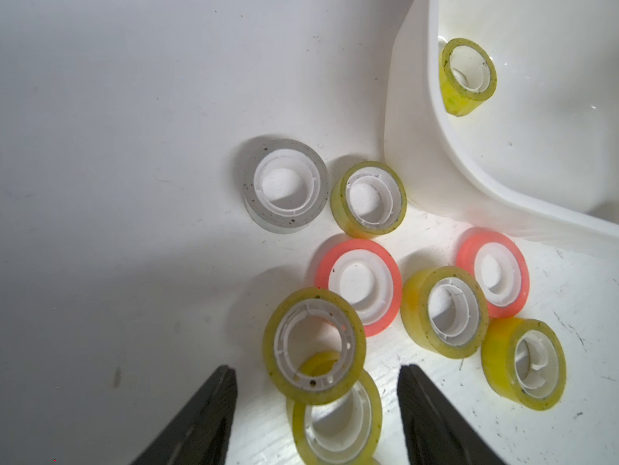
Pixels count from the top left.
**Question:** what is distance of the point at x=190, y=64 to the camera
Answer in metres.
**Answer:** About 0.157 meters from the camera.

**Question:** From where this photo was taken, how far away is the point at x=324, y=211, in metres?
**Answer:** Somewhere near 0.160 meters.

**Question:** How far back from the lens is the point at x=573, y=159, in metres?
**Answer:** The depth is 0.216 meters.

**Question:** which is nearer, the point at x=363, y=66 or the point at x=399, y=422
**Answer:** The point at x=399, y=422 is the nearer one.

